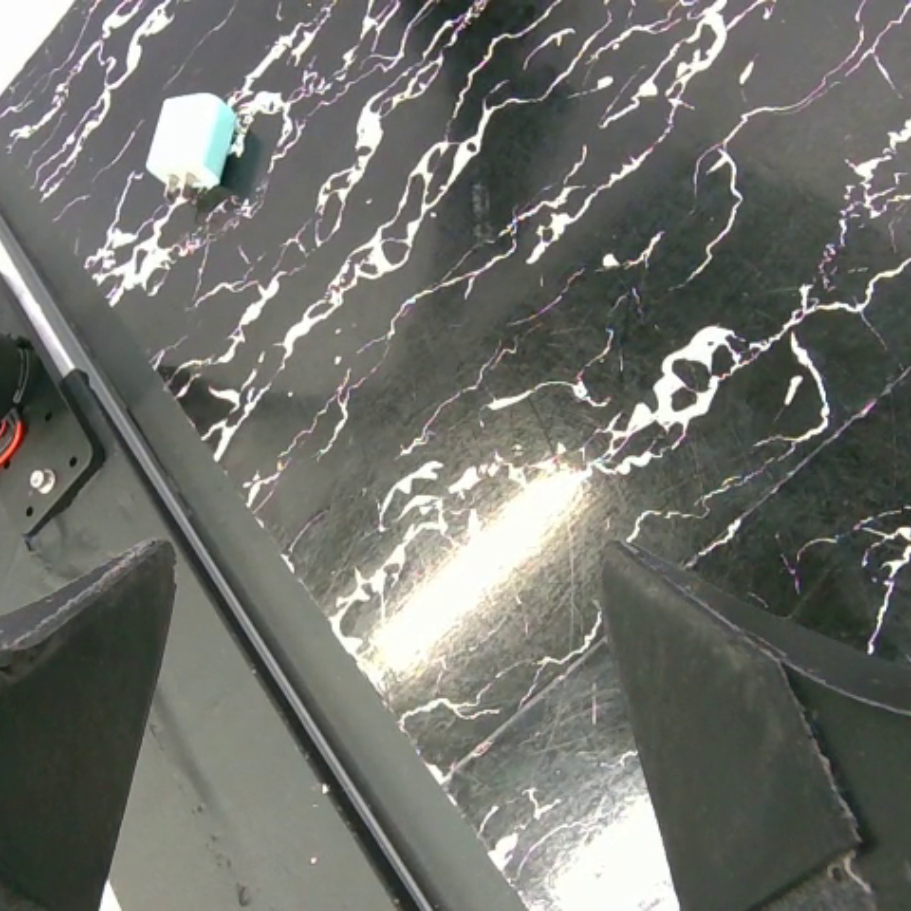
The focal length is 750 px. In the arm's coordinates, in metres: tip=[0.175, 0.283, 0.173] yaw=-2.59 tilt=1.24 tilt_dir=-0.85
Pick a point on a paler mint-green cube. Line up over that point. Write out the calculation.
Paler mint-green cube: at (196, 143)
Going straight down, the gripper lands at: (572, 633)
Error right in the picture ~ -0.178 m
Error up in the picture ~ 0.272 m
Picture right, in the arm's axes = (cos(yaw), sin(yaw)) = (cos(-2.59), sin(-2.59)) = (-0.852, -0.524)
Picture up, in the arm's axes = (-sin(yaw), cos(yaw)) = (0.524, -0.852)
Move = error right * picture right + error up * picture up = -0.178 * (-0.852, -0.524) + 0.272 * (0.524, -0.852) = (0.294, -0.138) m
Goal = tip + move = (0.175, 0.283) + (0.294, -0.138) = (0.469, 0.145) m
Distance to move = sqrt(0.294**2 + (-0.138)**2) = 0.325 m
Lined up before moving (within 0.02 m)? 0.325 >= 0.02, so no
